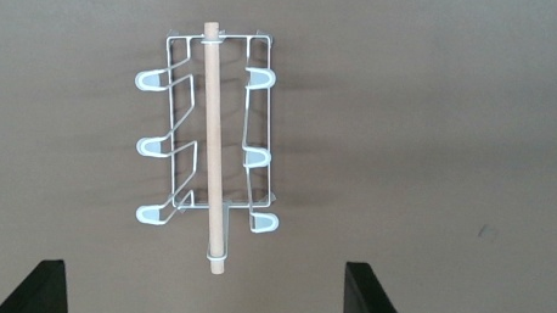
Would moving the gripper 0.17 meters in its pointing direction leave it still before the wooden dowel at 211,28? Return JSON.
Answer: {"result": true}
